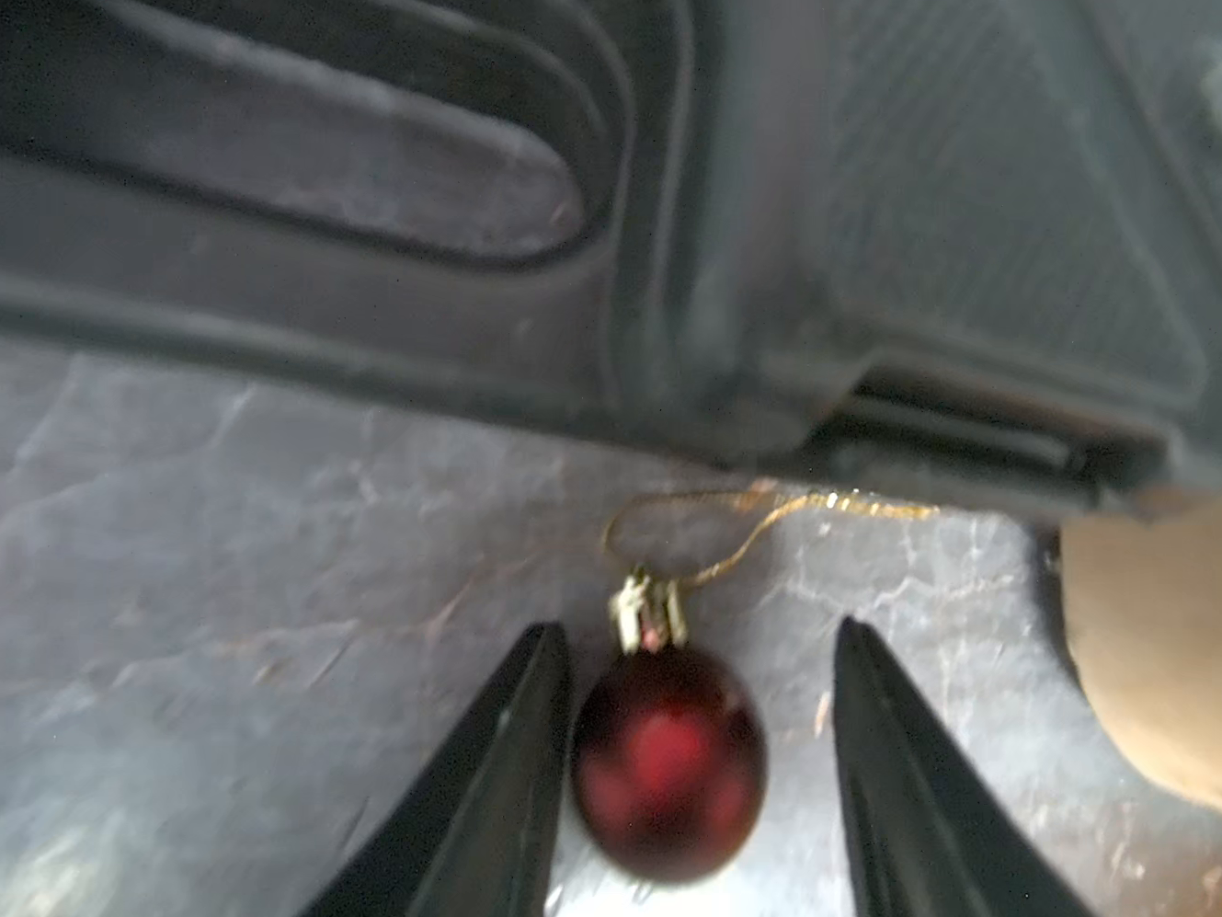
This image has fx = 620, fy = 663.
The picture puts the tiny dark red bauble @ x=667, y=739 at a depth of 8.1 centimeters.
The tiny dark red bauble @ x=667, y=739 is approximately 2.7 centimeters in width.
